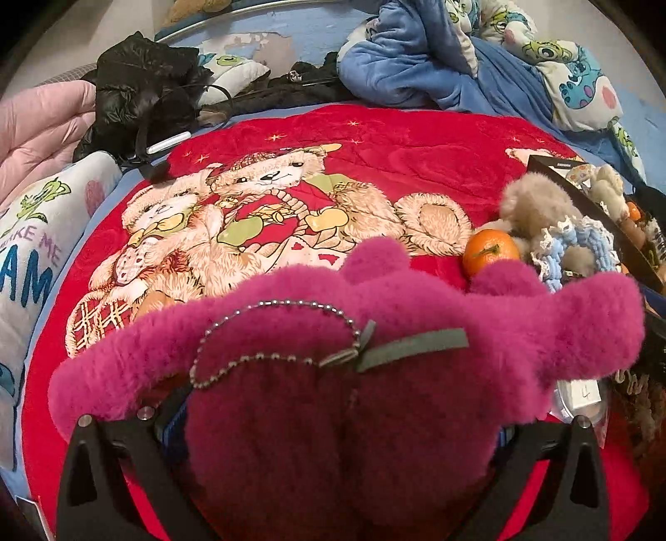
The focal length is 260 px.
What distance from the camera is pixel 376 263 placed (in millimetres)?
99

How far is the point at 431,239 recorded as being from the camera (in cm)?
16.5

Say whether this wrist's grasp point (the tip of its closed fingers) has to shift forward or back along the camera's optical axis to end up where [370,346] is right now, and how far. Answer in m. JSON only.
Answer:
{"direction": "back", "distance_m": 0.075}

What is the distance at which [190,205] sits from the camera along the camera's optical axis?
217 mm

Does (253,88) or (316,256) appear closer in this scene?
(316,256)

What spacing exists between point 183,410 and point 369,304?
0.214 ft

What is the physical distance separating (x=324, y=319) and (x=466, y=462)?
4.7 cm

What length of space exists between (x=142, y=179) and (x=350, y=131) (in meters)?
0.379

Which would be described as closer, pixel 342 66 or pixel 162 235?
pixel 162 235

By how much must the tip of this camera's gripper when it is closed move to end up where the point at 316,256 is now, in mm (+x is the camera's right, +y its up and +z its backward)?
(-10, 51, -25)

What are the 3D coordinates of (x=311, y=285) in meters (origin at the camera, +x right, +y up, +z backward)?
(-0.006, 0.000, -0.065)

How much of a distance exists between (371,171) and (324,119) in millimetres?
230

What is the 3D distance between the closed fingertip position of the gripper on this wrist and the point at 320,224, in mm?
91

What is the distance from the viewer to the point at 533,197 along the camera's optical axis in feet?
0.407

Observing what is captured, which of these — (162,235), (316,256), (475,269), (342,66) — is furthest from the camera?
(342,66)

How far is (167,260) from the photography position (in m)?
0.160

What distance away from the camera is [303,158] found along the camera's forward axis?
27.2cm

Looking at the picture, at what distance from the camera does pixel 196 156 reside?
323mm

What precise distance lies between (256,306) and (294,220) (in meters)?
0.134

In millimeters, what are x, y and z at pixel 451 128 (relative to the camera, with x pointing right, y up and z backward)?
(212, 278, -358)

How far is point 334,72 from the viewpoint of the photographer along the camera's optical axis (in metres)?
0.637

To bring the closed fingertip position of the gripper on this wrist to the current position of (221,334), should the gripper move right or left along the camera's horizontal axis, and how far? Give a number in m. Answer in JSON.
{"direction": "left", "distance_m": 0.028}

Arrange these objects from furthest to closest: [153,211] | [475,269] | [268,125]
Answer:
[268,125] > [153,211] > [475,269]

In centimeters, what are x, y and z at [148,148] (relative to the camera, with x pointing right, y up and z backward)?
(-46.8, 34.2, -44.7)

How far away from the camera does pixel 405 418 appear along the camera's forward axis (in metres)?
0.045

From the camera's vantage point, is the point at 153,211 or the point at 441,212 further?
the point at 153,211

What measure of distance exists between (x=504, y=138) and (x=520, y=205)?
368 mm
